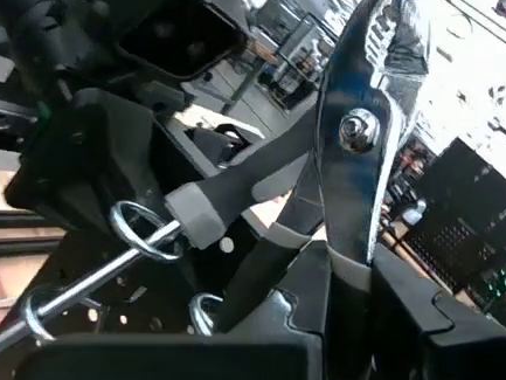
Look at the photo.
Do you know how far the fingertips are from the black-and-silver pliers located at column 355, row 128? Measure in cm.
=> 3.9 cm.
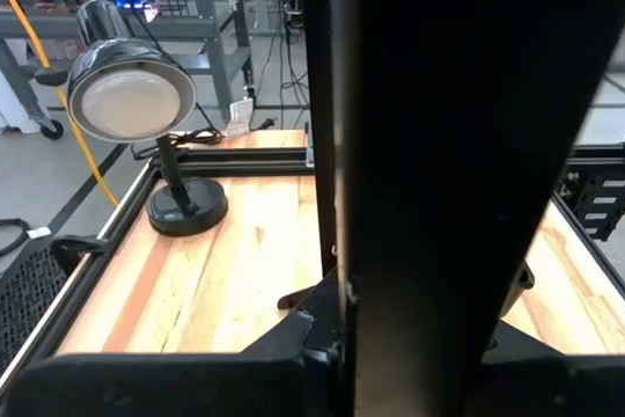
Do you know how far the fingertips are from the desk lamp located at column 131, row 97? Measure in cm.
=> 41.7 cm.
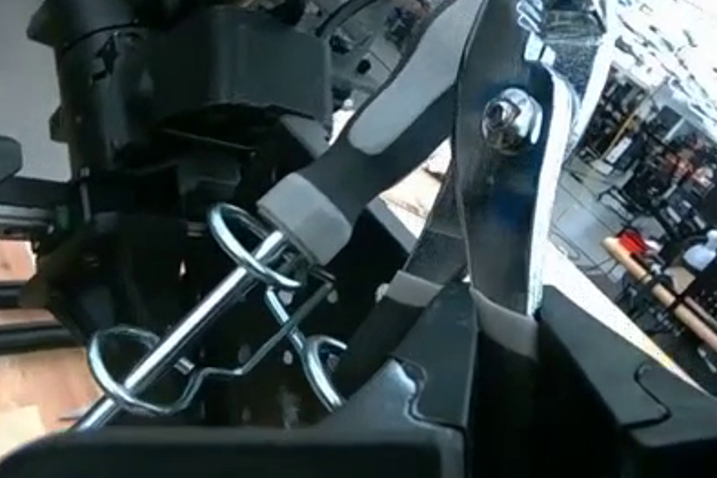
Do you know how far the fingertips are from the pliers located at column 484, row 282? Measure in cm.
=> 2.0 cm.
